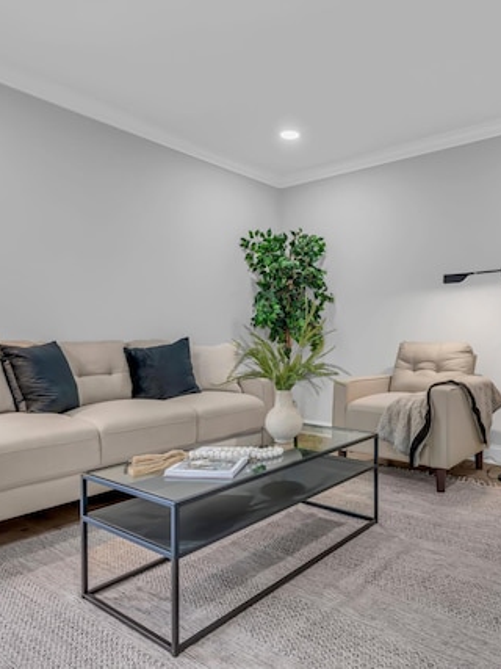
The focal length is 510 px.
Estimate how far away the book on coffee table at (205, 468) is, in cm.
186.9
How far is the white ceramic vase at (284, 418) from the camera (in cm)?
241.0
